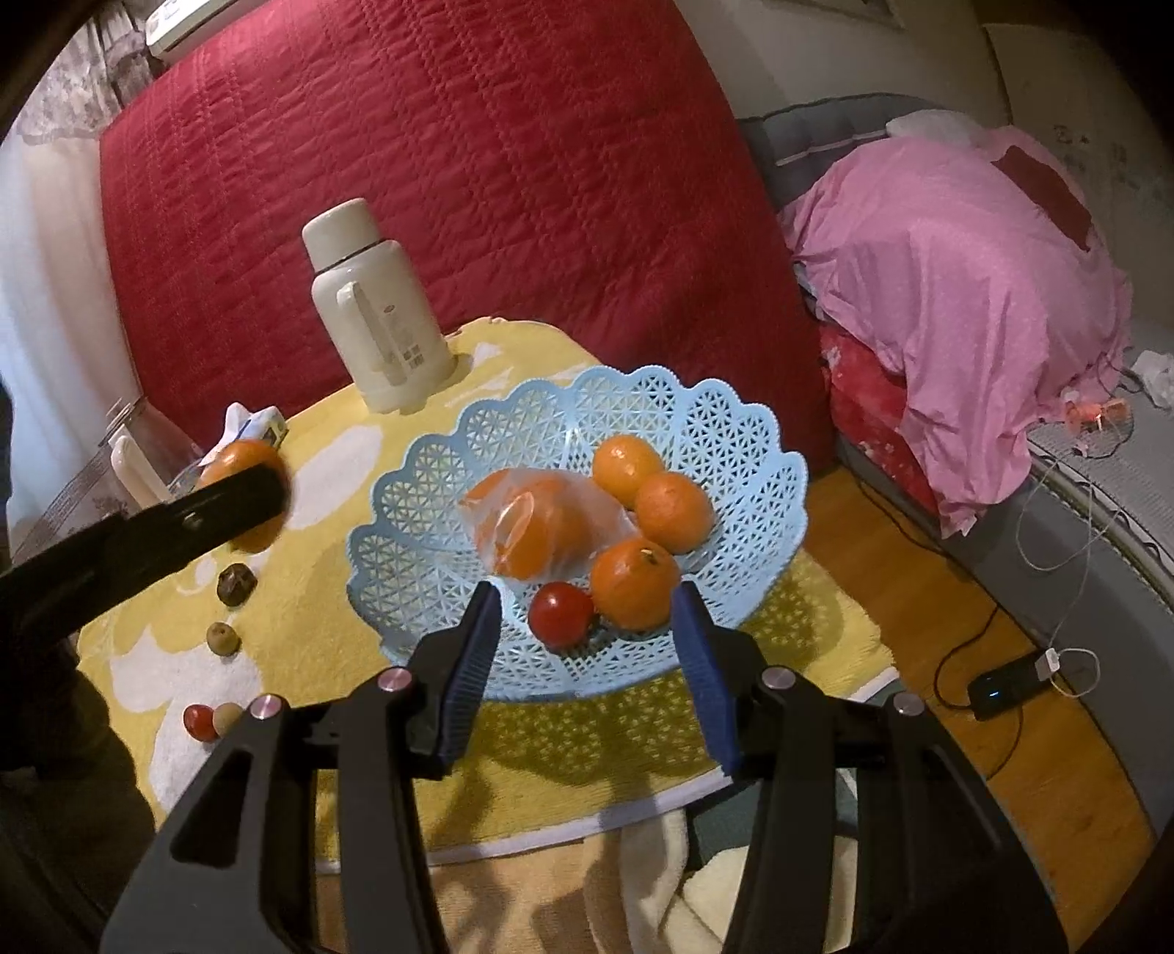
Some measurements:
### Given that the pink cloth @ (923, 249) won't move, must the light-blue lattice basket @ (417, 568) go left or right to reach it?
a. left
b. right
b. right

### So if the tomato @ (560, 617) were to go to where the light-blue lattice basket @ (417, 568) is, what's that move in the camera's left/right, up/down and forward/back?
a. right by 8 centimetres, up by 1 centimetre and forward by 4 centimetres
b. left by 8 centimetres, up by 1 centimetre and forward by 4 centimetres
b. left by 8 centimetres, up by 1 centimetre and forward by 4 centimetres

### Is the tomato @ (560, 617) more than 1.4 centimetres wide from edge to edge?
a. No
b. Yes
b. Yes

